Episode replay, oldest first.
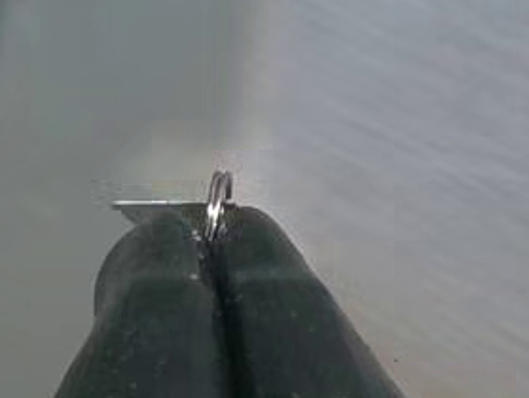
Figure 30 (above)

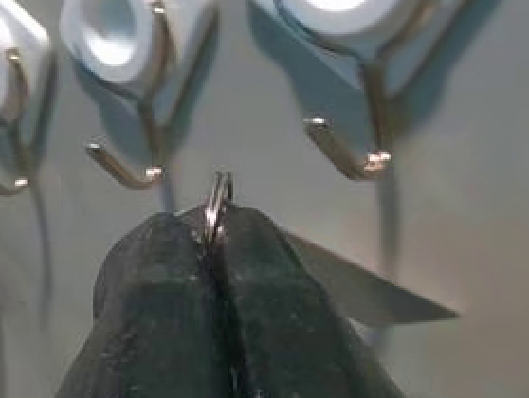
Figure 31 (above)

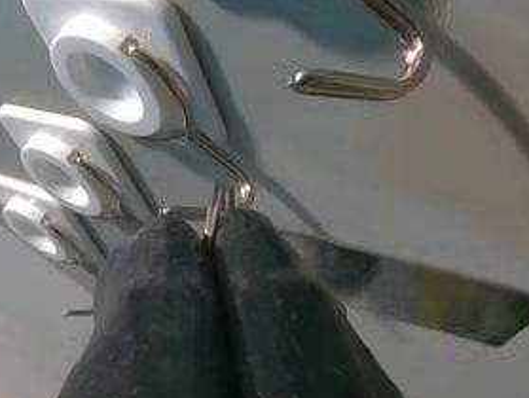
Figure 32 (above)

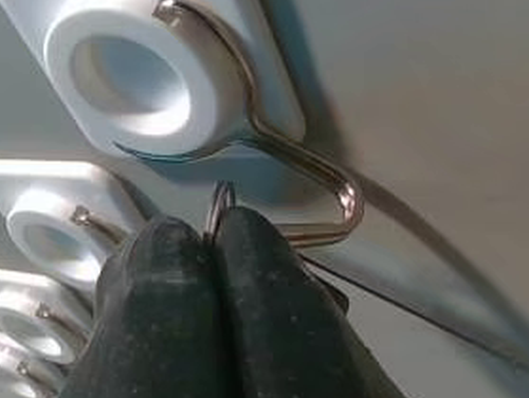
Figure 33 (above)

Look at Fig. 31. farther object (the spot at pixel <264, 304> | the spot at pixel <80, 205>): the spot at pixel <80, 205>
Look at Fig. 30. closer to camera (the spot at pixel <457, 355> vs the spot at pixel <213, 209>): the spot at pixel <213, 209>
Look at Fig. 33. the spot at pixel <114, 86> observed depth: 13 cm
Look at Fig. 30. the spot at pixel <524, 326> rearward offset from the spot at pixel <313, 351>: 8 cm
